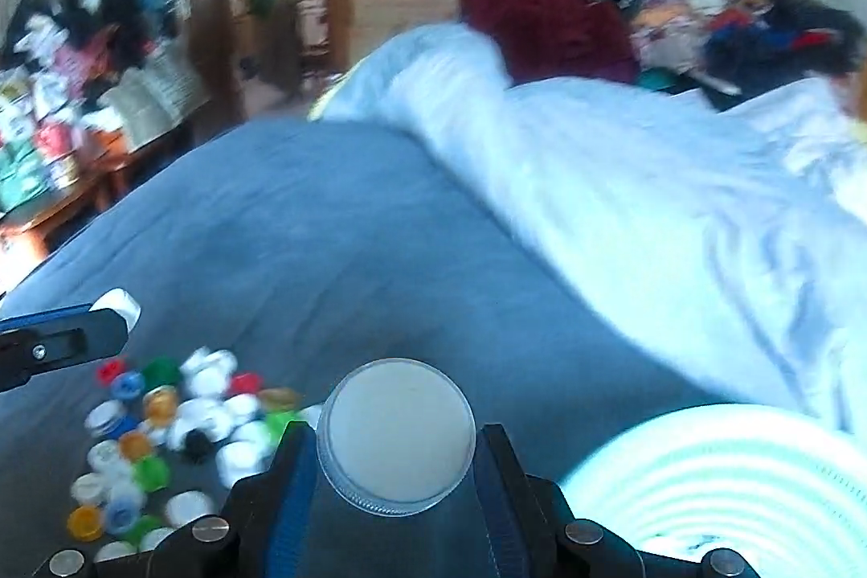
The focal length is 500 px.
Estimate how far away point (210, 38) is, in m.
2.151
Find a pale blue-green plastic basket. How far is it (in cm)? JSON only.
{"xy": [761, 477], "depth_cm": 28.5}
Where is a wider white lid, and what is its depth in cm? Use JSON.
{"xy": [397, 436], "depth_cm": 11.6}
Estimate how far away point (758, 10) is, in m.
1.079
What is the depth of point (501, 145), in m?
0.751
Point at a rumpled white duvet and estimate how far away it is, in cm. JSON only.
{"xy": [680, 235], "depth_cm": 58.2}
